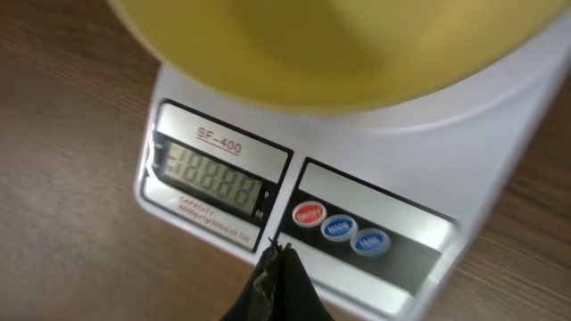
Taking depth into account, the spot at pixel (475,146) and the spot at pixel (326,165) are 0.058 m apart.
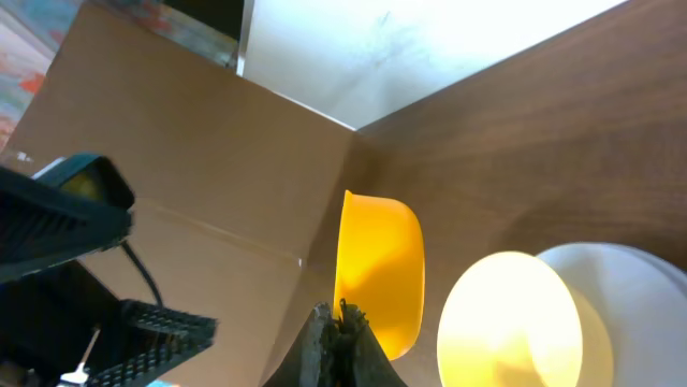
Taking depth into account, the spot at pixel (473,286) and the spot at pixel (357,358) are 0.239 m apart.
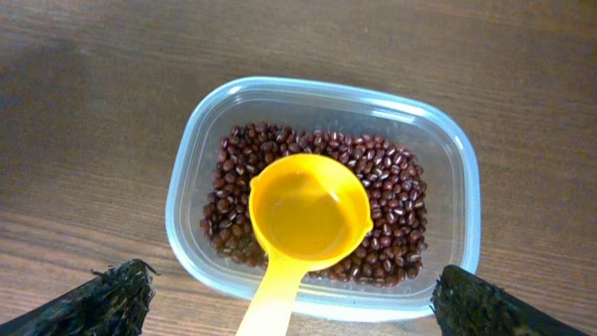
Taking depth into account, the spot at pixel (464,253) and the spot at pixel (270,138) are 0.127 m apart.
